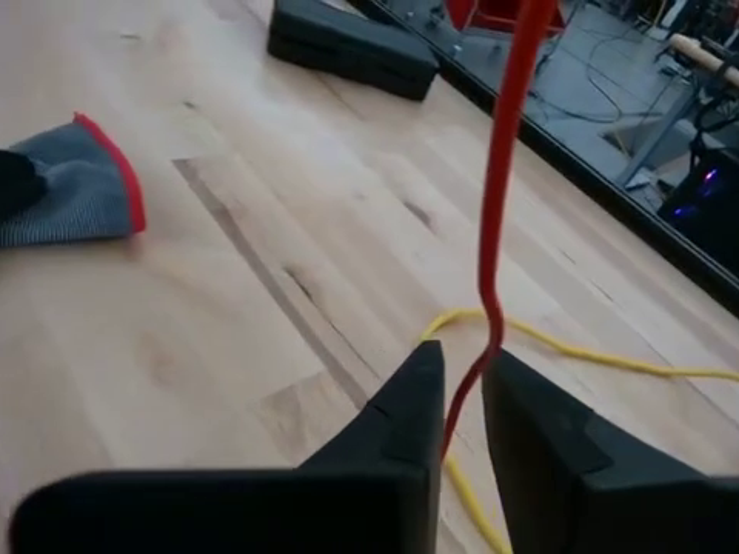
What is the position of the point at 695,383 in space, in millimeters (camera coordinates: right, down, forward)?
(221, 73, 315)

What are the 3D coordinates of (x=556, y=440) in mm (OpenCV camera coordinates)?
(25, 22, 64)

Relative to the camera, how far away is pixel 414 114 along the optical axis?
474mm

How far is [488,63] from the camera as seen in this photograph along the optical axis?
345.3cm

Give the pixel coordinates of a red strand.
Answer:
[496,231]

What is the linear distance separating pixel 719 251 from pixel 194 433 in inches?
102.43

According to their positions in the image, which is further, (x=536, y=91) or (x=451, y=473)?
(x=536, y=91)

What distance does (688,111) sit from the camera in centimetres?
233.4

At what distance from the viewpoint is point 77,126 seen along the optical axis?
0.861ft

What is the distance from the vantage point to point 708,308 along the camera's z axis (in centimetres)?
39.7

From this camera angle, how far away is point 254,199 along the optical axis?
0.306 metres

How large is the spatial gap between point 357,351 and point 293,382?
38mm

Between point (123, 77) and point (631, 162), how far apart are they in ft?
9.773

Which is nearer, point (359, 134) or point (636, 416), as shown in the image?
point (636, 416)

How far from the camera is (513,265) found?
0.346 metres

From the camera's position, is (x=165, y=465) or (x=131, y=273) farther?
(x=131, y=273)

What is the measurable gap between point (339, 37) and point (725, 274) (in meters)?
0.407

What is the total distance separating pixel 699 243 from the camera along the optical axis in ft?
7.246
